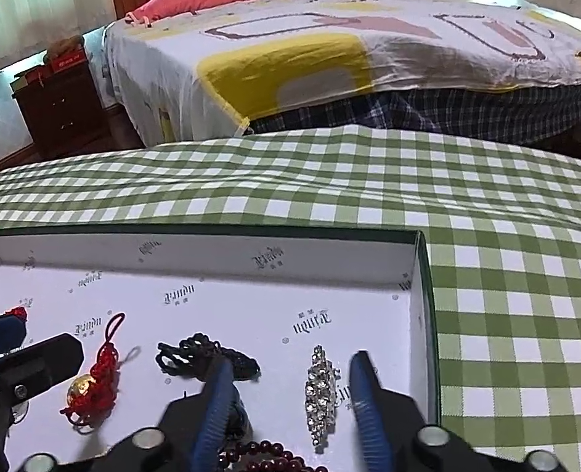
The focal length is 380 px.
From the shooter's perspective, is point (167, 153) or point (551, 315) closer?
point (551, 315)

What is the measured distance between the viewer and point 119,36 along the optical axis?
1267 mm

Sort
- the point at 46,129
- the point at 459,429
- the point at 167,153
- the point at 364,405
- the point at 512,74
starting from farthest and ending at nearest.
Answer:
the point at 46,129 → the point at 512,74 → the point at 167,153 → the point at 459,429 → the point at 364,405

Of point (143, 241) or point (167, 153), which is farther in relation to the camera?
point (167, 153)

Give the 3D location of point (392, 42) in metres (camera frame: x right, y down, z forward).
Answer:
(0.135, -0.262, 0.444)

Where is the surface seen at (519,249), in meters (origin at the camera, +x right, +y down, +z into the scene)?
(0.132, 0.005, 0.189)

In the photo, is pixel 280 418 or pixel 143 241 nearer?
pixel 280 418

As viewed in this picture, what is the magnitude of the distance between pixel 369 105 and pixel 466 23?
45.4cm

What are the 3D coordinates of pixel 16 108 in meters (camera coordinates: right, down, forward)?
(-1.660, -0.831, 1.772)

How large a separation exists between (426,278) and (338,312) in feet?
0.16

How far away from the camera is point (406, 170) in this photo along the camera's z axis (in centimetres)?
31.0

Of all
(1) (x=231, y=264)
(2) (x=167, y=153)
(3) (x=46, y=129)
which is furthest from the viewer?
(3) (x=46, y=129)

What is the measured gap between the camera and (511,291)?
172 millimetres

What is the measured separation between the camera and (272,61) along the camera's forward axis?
0.40 meters

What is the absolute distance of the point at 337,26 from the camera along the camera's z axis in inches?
19.25

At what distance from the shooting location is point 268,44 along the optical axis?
414 mm

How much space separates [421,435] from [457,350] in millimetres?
93

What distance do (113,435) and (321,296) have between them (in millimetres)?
120

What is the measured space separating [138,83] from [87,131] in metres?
1.37

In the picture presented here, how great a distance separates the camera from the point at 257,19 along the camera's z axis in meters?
0.64

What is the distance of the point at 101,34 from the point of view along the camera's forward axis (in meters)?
1.77

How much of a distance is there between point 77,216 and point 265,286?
0.638 ft

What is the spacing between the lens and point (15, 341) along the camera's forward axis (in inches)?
5.77
